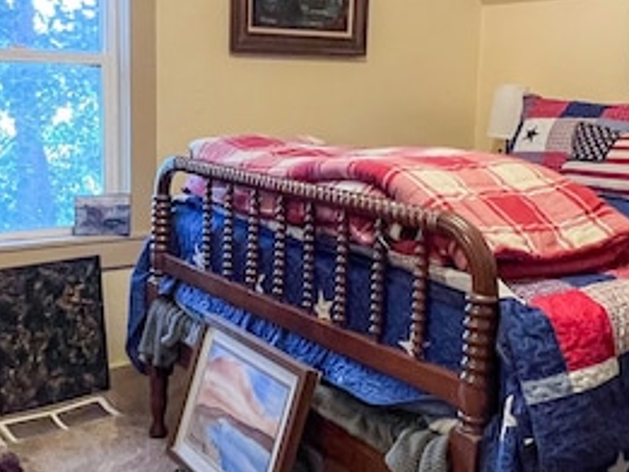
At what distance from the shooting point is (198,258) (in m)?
2.31

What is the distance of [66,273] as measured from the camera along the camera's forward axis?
2.84m

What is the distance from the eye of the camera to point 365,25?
351 centimetres

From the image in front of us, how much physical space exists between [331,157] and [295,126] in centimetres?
156

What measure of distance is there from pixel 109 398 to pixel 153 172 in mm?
840

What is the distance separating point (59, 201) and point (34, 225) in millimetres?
123

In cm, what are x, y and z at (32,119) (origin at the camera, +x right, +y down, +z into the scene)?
(-100, -42, 284)

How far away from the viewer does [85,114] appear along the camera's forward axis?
295cm

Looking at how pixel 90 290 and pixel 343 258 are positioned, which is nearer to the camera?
pixel 343 258

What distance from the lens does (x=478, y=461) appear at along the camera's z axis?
144cm

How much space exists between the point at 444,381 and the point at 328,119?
7.12ft

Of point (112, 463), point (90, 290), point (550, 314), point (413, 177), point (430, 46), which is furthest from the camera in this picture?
point (430, 46)

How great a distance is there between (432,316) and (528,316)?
23 centimetres

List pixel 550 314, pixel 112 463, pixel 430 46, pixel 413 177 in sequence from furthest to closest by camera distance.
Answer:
pixel 430 46
pixel 112 463
pixel 413 177
pixel 550 314

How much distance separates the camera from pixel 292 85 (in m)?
3.38

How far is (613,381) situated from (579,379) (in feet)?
0.32

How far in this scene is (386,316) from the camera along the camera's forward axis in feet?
5.49

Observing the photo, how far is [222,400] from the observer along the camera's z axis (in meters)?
1.98

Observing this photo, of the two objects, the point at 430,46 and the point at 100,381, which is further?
the point at 430,46

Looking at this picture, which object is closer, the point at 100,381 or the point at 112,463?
the point at 112,463

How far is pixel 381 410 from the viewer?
66.4 inches

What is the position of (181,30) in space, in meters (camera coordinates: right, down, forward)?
(-0.50, -0.78, 3.03)

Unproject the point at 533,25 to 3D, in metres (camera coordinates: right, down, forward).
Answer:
(1.02, -0.99, 3.81)
